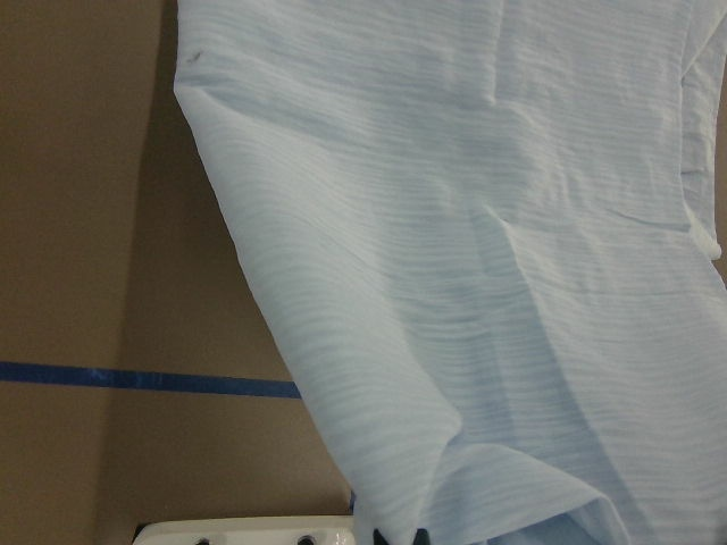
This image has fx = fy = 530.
The surface at x=156, y=123 sits 259 millimetres from the camera.
In camera coordinates, the surface at x=265, y=216 has a depth of 220 millimetres.
distance from the surface at x=539, y=137 to the surface at x=387, y=511 is roughly 252 millimetres
The depth of the surface at x=39, y=226 is 249 millimetres.
Between the surface at x=387, y=511 and the surface at x=7, y=341, the greater distance from the camera belongs to the surface at x=7, y=341.
